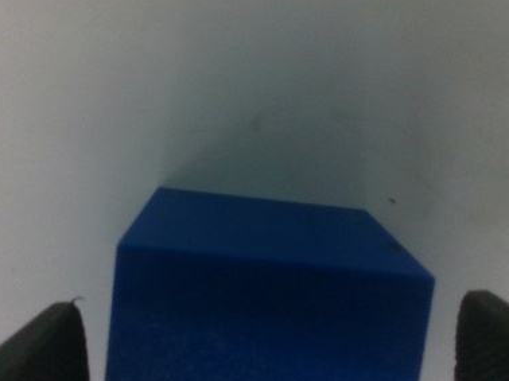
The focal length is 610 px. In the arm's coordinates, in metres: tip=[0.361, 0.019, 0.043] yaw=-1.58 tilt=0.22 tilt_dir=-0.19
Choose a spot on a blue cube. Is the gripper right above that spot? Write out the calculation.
Blue cube: at (272, 294)
Spot straight below the gripper: (276, 336)
Offset right in the image ≈ -0.001 m
Offset up in the image ≈ 0.014 m
Image right, in the arm's axes = (cos(yaw), sin(yaw)) = (cos(-1.58), sin(-1.58)) = (-0.009, -1.000)
Image up, in the arm's axes = (-sin(yaw), cos(yaw)) = (1.000, -0.009)
Move = offset right · image right + offset up · image up = -0.001 · (-0.009, -1.000) + 0.014 · (1.000, -0.009) = (0.014, 0.001) m
Target = tip + move = (0.361, 0.019) + (0.014, 0.001) = (0.375, 0.020) m
Distance to move = √(0.014² + 0.001²) = 0.014 m
Lined up (within 0.02 m)? 0.014 < 0.02, so yes
